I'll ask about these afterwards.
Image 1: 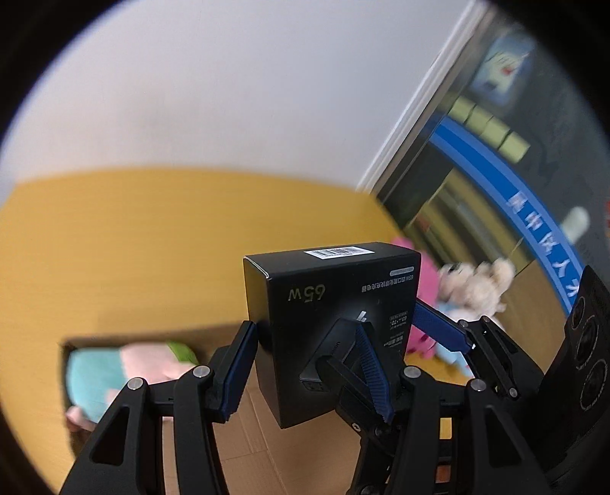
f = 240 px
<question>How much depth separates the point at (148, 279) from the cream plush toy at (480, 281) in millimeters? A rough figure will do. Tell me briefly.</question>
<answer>94 millimeters, approximately.</answer>
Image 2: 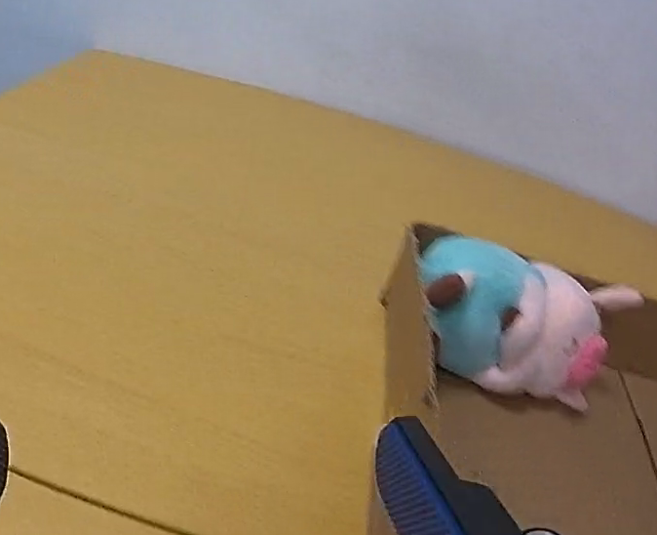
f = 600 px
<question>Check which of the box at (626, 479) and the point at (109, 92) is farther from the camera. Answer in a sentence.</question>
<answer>That would be the point at (109, 92).</answer>
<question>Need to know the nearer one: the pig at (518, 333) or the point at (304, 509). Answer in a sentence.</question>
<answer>I'd say the point at (304, 509).</answer>
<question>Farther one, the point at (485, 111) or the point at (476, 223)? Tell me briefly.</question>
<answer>The point at (485, 111), I'd say.</answer>
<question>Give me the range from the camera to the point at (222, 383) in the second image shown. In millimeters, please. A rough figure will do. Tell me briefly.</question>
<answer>Around 381 millimeters.</answer>
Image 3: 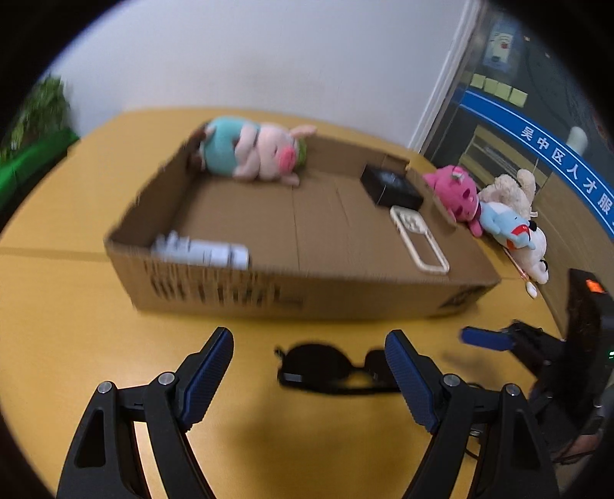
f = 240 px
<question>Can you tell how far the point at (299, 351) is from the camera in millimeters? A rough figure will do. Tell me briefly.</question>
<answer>Estimated at 204 millimeters.</answer>
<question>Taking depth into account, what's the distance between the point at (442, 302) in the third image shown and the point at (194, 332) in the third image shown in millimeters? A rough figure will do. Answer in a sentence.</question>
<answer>They're about 268 millimeters apart.</answer>
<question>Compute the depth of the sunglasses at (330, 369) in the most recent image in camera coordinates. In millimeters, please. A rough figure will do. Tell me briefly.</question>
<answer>192 millimeters.</answer>
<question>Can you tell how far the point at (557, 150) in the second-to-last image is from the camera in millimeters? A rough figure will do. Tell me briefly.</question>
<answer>Close to 959 millimeters.</answer>
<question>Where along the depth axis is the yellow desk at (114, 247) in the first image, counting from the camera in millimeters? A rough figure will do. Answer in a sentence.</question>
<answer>Its depth is about 337 millimeters.</answer>
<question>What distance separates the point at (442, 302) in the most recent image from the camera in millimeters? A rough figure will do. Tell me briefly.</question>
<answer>243 millimeters.</answer>
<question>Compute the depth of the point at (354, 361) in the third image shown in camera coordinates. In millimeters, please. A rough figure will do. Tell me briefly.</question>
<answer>Maybe 219 millimeters.</answer>
